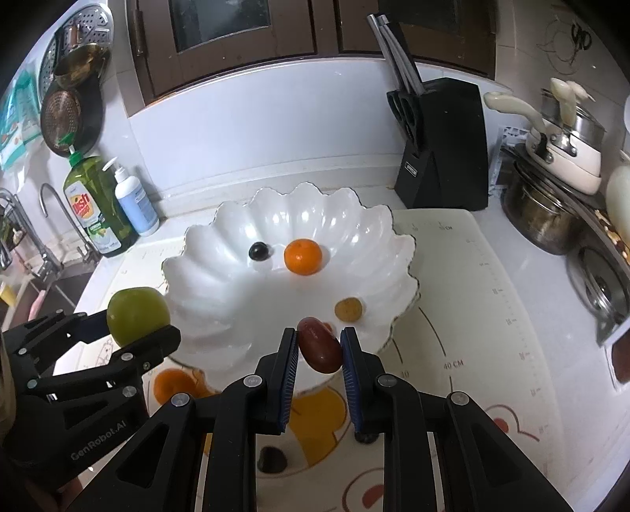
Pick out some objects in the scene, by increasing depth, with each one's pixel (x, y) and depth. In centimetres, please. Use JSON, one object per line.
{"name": "brown round fruit", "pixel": [322, 351], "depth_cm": 10.2}
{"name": "dark blueberry", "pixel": [271, 460], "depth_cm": 15.2}
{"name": "dark blueberry", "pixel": [365, 439], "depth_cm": 16.7}
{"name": "brown round fruit", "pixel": [349, 309], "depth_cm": 23.8}
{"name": "white scalloped bowl", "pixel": [231, 296], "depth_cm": 28.8}
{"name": "black knife block", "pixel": [449, 167], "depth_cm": 30.9}
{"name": "dark blueberry", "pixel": [259, 251], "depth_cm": 31.0}

